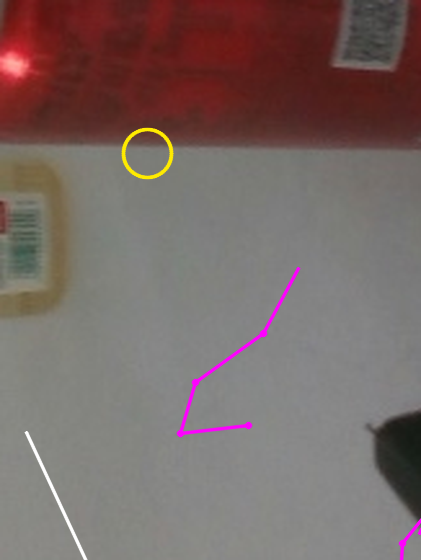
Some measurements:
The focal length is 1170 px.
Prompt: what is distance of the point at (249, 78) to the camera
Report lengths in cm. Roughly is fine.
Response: 20 cm.

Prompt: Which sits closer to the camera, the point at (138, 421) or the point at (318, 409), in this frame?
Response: The point at (318, 409).

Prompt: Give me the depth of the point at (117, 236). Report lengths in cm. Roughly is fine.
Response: 43 cm.

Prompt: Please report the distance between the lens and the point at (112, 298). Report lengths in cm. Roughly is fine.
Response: 44 cm.

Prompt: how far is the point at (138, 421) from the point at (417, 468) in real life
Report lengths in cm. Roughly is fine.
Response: 33 cm.

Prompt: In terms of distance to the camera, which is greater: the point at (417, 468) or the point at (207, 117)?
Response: The point at (207, 117).

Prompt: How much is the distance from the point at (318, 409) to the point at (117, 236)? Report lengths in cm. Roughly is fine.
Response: 12 cm.

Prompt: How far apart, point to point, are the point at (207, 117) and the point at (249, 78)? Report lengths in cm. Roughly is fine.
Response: 1 cm.

